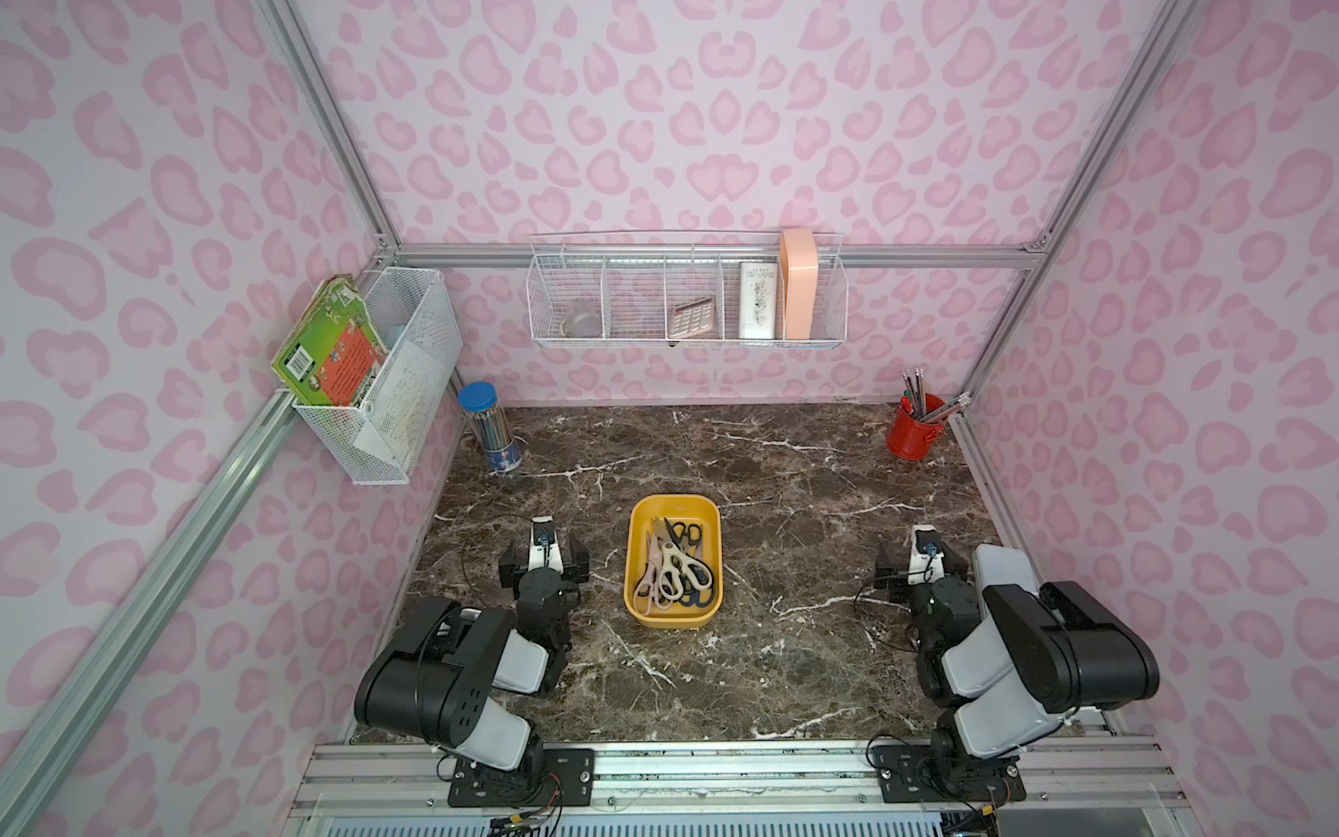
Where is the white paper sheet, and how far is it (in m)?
(398, 417), 0.839 m
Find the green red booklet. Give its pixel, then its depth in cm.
(331, 350), 73.0 cm
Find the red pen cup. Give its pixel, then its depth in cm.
(910, 435), 110.7 cm
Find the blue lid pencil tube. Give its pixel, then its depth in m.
(503, 452), 1.081 m
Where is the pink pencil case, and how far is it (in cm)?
(800, 245), 83.6 cm
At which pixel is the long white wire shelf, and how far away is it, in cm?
(622, 289), 102.0 cm
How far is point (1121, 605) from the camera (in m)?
0.840
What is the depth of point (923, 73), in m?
0.778
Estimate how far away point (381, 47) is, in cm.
74.9
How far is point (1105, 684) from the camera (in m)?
0.456
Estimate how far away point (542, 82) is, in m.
0.788
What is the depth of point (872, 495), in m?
1.067
